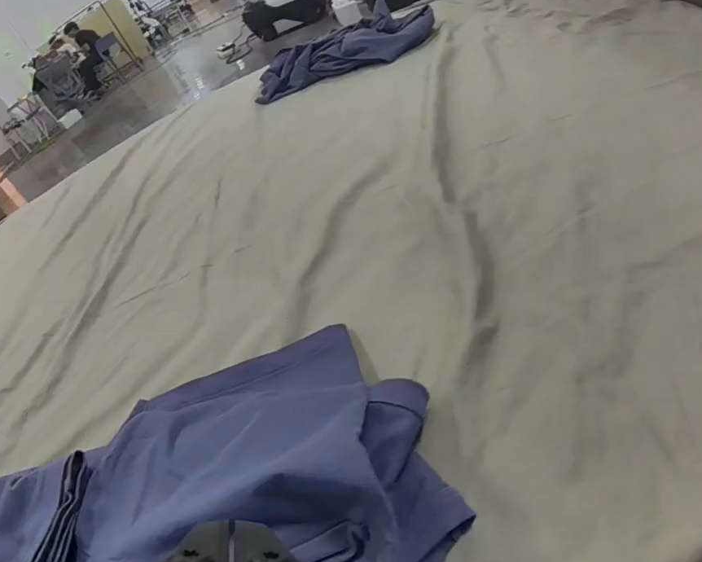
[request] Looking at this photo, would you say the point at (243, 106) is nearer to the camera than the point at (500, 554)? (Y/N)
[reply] N
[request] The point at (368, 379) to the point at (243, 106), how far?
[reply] ~71.4 centimeters
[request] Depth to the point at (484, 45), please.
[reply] Around 66.8 centimeters.
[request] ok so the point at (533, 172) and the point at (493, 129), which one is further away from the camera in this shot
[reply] The point at (493, 129) is deeper.
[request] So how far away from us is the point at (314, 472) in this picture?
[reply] I'd say 20.2 centimeters.
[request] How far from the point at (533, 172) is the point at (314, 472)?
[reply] 31.9 centimeters or so.
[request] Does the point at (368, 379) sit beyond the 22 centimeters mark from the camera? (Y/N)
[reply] Y
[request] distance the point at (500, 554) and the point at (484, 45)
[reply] They're about 70.2 centimeters apart.
